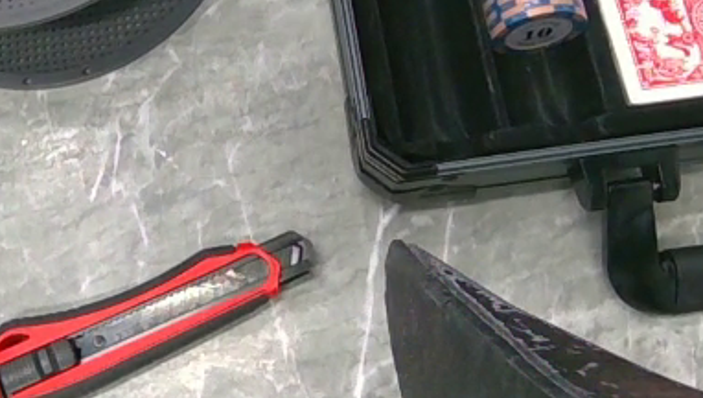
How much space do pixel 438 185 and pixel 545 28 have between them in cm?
8.5

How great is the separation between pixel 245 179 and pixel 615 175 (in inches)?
6.01

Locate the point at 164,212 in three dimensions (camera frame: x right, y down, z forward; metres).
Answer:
(-0.086, 0.006, 0.356)

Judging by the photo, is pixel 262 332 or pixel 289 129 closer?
pixel 262 332

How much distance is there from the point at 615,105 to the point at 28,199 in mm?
261

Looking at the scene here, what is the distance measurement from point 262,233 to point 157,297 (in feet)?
0.18

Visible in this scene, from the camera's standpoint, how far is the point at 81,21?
0.38 m

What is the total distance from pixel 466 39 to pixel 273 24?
0.09 m

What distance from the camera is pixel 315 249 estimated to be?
0.36 metres

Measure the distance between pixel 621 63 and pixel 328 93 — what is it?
0.12 m

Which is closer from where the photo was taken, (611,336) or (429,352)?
(429,352)

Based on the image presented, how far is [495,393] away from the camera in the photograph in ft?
0.32

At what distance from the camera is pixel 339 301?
0.35 meters

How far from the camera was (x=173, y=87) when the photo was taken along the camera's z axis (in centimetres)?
37.1

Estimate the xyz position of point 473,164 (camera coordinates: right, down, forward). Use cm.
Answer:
(4.5, -1.3, 31.7)

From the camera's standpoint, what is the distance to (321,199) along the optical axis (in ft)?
1.19

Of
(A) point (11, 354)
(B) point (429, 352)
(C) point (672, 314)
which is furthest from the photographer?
(C) point (672, 314)

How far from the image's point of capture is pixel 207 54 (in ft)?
1.23

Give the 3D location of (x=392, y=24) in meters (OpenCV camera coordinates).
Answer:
(0.017, -0.079, 0.367)

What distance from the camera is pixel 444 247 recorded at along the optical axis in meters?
0.36

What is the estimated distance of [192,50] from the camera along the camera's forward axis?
1.234 ft

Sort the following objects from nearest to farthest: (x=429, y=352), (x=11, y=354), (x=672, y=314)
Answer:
(x=429, y=352), (x=11, y=354), (x=672, y=314)
